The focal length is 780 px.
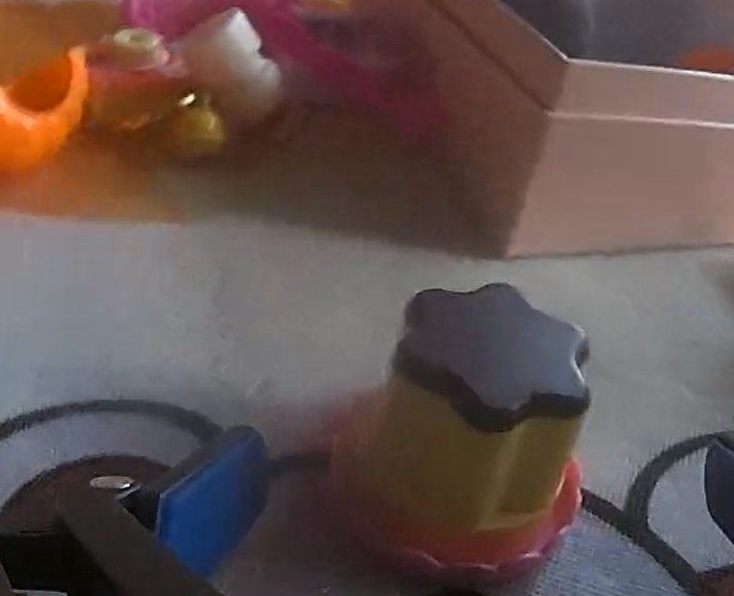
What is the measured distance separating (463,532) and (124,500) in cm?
6.8

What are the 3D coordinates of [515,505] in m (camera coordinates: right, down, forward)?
(0.027, 0.039, 0.141)

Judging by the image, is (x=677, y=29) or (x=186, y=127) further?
(x=677, y=29)

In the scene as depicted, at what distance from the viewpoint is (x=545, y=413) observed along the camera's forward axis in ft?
0.43

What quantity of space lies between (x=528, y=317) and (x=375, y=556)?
0.188 ft

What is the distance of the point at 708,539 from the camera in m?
0.16

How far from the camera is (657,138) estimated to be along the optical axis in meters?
0.22

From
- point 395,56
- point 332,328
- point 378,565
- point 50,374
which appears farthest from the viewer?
point 395,56

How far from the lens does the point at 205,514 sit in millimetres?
117

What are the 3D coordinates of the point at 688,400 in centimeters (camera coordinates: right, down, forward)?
(8.7, 2.9, 20.0)

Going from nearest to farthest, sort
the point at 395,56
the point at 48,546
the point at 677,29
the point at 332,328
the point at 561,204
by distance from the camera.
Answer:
the point at 48,546, the point at 332,328, the point at 561,204, the point at 395,56, the point at 677,29

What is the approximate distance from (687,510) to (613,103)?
116 millimetres

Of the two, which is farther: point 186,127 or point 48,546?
point 186,127

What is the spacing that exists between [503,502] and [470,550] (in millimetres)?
13

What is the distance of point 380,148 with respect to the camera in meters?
0.28

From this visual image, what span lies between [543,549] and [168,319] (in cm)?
10.8

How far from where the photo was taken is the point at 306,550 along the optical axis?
0.495ft

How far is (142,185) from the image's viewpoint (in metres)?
0.24

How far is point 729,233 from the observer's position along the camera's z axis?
10.31 inches

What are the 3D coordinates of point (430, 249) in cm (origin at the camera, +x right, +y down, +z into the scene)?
(1.9, -1.5, 23.7)

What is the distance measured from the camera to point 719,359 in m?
0.22

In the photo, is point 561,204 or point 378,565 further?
point 561,204

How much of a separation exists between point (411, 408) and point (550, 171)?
109mm
